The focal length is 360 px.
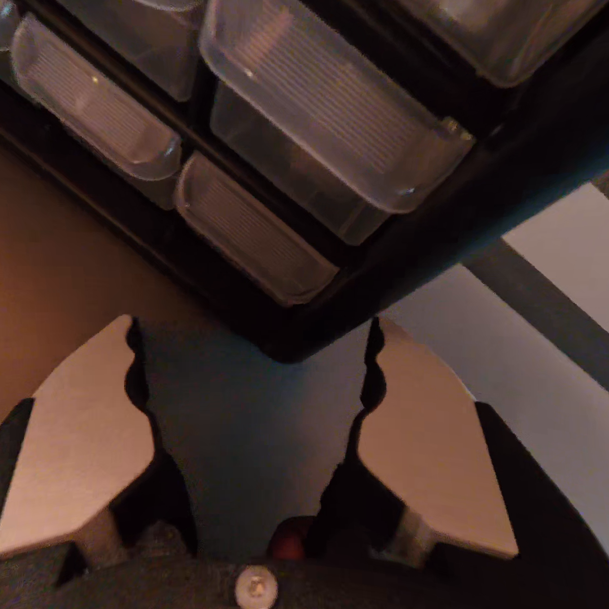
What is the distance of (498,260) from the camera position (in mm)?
259

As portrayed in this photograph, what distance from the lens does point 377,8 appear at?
0.220ft

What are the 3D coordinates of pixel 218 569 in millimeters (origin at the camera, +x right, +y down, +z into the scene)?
(-13, 38, 47)

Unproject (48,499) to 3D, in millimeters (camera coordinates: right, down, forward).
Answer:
(-46, 35, 55)

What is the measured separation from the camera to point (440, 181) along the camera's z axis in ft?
0.250

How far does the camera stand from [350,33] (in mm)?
70

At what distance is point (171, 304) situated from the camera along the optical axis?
146mm

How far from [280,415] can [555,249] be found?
25.2 centimetres

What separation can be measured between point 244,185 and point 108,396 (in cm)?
6.8

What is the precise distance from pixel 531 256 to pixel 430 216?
23.7 cm

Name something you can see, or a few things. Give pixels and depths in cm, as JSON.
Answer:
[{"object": "large drawer", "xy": [329, 109], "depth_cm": 7.3}, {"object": "small drawer", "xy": [254, 230], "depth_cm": 11.0}]

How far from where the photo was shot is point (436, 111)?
0.237ft

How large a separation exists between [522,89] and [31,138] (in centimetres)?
15.0

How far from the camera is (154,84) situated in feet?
0.329

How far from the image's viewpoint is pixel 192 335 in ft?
0.474
